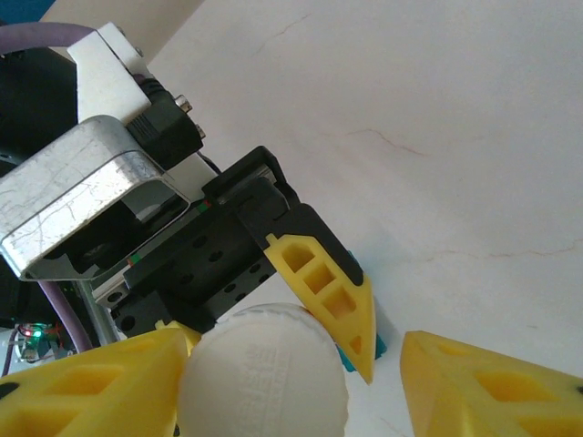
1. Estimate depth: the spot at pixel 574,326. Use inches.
I'd say 10.8 inches.
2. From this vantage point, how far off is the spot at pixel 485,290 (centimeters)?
It's 30.6 centimeters away.
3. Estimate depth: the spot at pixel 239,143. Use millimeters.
Around 469 millimeters.
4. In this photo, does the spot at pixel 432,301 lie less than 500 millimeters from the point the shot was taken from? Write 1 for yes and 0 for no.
1
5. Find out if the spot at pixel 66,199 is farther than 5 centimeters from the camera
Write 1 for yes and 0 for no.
1
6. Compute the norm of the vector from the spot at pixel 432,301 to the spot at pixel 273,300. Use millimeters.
That's roughly 160 millimeters.
